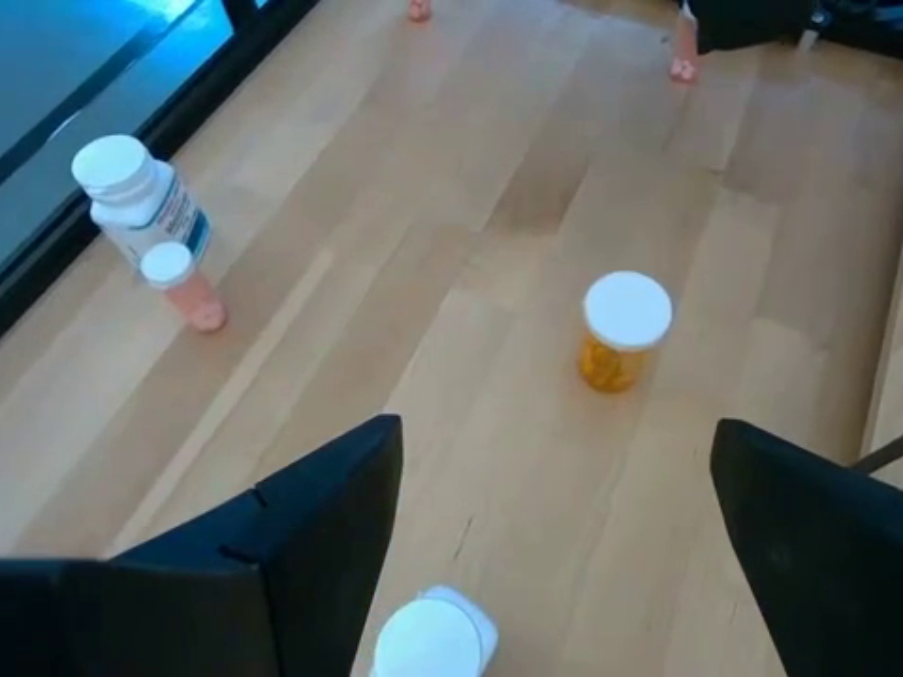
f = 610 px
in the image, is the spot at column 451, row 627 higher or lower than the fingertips lower
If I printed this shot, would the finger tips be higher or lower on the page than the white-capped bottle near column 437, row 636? higher
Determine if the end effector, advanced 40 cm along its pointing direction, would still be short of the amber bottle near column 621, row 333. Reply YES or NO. NO
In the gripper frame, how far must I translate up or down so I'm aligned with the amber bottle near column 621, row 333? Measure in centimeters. down: 4 cm
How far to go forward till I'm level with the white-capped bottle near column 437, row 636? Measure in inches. ~3 in
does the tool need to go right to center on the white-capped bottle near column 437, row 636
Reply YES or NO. NO
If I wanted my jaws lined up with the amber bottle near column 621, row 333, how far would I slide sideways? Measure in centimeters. right: 5 cm
